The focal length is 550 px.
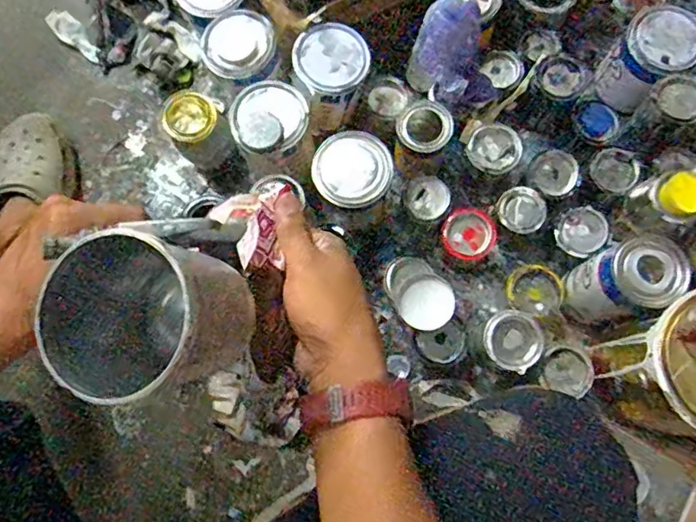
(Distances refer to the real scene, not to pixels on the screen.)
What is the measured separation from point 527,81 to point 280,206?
0.554m

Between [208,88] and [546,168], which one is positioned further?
[208,88]

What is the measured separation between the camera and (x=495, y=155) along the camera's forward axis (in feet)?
2.468

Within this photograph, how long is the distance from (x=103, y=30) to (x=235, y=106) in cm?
35.2

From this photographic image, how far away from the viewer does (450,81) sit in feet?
2.441

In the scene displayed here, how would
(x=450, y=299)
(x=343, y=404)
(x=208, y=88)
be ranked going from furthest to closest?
(x=208, y=88)
(x=450, y=299)
(x=343, y=404)

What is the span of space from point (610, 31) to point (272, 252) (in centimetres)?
76.3

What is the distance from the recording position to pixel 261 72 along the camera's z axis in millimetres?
765

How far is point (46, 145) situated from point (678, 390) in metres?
0.875

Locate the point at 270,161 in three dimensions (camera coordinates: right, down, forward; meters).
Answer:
(-0.104, -0.134, 0.739)

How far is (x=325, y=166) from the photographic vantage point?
722 mm

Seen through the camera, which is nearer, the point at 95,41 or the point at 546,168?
the point at 546,168

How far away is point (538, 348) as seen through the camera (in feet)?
2.267

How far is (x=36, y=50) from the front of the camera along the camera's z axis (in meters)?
0.963

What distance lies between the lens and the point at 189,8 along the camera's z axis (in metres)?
0.793

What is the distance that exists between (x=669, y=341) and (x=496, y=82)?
0.433 m

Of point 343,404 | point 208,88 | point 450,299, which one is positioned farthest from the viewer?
point 208,88

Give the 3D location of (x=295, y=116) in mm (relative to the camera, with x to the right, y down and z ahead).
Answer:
(-70, -192, 734)

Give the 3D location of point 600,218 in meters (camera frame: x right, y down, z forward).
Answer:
(0.346, -0.058, 0.749)

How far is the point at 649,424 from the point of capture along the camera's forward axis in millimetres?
660

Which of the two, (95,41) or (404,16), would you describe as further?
(95,41)

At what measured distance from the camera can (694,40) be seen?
72.3 centimetres

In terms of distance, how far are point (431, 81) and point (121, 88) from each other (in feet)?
1.745
